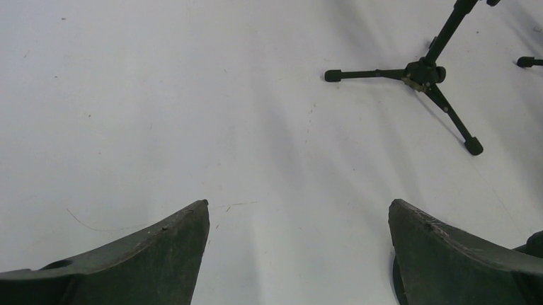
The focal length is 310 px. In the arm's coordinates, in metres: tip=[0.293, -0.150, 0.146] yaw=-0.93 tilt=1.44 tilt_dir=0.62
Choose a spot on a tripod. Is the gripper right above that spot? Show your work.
Tripod: at (422, 74)
Spot straight below the gripper: (276, 275)
Error right in the image ≈ 0.172 m
Error up in the image ≈ 0.242 m
Image right, in the arm's axes = (cos(yaw), sin(yaw)) = (cos(-0.93), sin(-0.93)) = (0.598, -0.802)
Image up, in the arm's axes = (-sin(yaw), cos(yaw)) = (0.802, 0.598)
Move = error right × image right + error up × image up = 0.172 × (0.598, -0.802) + 0.242 × (0.802, 0.598) = (0.297, 0.007) m
New position = tip + move = (0.293, -0.150) + (0.297, 0.007) = (0.590, -0.143) m
Distance to move = √(0.297² + 0.007²) = 0.297 m
Lined up (within 0.02 m)? 0.297 ≥ 0.02, so no
